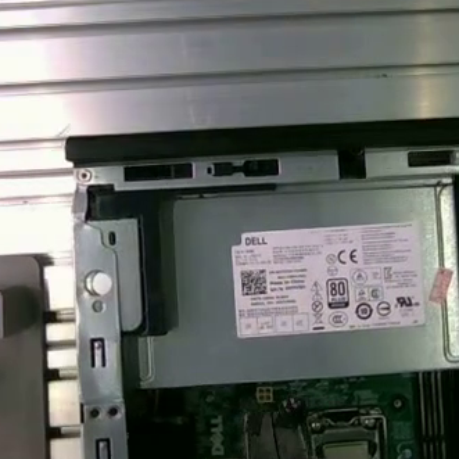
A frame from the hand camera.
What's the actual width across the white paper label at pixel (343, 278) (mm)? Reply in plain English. 42mm
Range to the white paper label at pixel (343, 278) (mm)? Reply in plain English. Depth: 225mm.
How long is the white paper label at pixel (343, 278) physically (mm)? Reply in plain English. Roughly 76mm at its longest.
